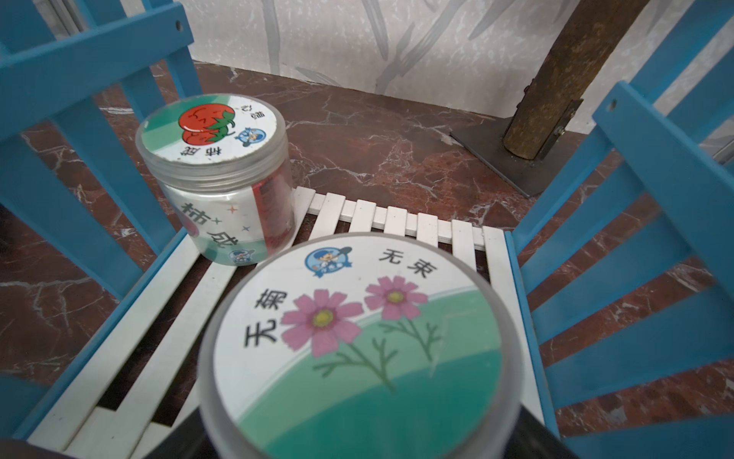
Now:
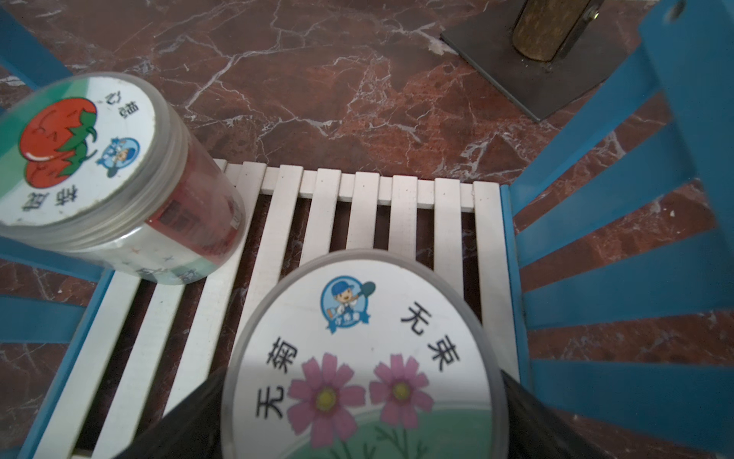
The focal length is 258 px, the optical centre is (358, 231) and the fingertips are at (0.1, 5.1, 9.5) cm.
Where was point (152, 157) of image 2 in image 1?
[273, 141]
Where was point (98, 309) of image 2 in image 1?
[154, 276]
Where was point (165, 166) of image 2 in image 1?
[278, 151]
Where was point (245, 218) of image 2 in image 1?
[294, 227]
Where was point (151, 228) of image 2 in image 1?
[252, 193]
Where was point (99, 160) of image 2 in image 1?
[236, 137]
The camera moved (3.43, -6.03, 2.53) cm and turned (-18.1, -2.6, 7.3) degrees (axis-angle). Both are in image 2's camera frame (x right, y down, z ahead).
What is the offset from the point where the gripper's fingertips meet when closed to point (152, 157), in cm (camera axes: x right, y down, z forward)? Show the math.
Same point in image 1: (273, 141)
Lens distortion: small
With the camera's turn undone = (273, 141) rotated by (18.1, 2.6, -7.3) degrees = (254, 51)
Disparity in y = 51 − 157 = -106 px
Pixels from centre = 51 − 231 = -180 px
Depth = (focal length × move down − pixels from centre × move ahead) / disparity = (258 × (-6.03) − (-180) × 2.53) / (-106) = (-1555.74 − (-455.4)) / (-106) = -1100.34 / (-106) = 10.4 cm
Right of the camera ≈ -8.3 cm
Down from the camera ≈ -2.8 cm
From the fingertips = (right, down, depth) − fingertips = (-8.3, -2.8, 10.4) − (0.1, 5.1, 9.5) = (-8.4, -7.9, 0.9) cm
Between the fingers? no
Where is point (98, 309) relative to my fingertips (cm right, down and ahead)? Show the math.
Same point in image 1: (154, 276)
Lens distortion: small
With the camera's turn undone = (154, 276) rotated by (18.1, 2.6, -7.3) degrees = (178, 218)
Disparity in y = 218 − 309 = -91 px
Pixels from centre = 218 − 231 = -13 px
Depth = (focal length × move down − pixels from centre × move ahead) / disparity = (258 × (-6.03) − (-13) × 2.53) / (-91) = (-1555.74 − (-32.89)) / (-91) = -1522.85 / (-91) = 16.7 cm
Right of the camera ≈ -16.9 cm
Down from the camera ≈ 4.7 cm
From the fingertips = (right, down, depth) − fingertips = (-16.9, 4.7, 16.7) − (0.1, 5.1, 9.5) = (-17.0, -0.4, 7.2) cm
Between the fingers? no
